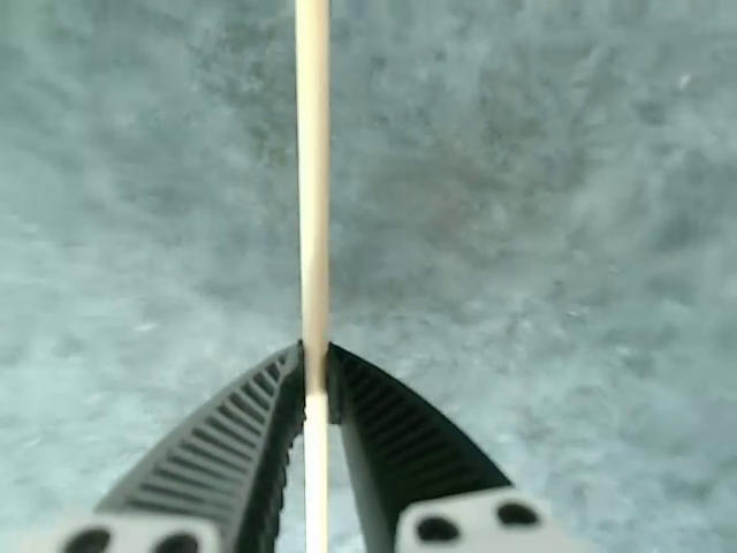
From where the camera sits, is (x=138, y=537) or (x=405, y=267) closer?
(x=138, y=537)

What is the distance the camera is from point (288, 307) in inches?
5.14

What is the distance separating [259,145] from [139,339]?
0.059 metres

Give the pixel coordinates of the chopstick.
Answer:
(310, 173)

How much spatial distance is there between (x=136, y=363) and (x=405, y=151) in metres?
0.087

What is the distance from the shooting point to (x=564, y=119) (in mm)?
114

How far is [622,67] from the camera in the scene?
109 millimetres

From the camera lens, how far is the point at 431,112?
112 millimetres

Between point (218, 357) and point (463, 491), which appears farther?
point (218, 357)

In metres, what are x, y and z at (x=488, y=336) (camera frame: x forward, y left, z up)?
(0.137, -0.032, -0.015)

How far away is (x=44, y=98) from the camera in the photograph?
0.353 feet

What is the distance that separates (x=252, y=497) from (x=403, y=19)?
92mm

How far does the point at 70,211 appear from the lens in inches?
4.66

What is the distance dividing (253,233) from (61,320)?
54mm

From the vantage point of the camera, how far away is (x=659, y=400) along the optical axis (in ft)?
0.485

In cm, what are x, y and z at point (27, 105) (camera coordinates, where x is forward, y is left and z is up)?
(10.8, 7.0, 3.6)

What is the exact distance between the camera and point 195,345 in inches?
5.27

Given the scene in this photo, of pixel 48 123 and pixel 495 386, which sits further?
pixel 495 386
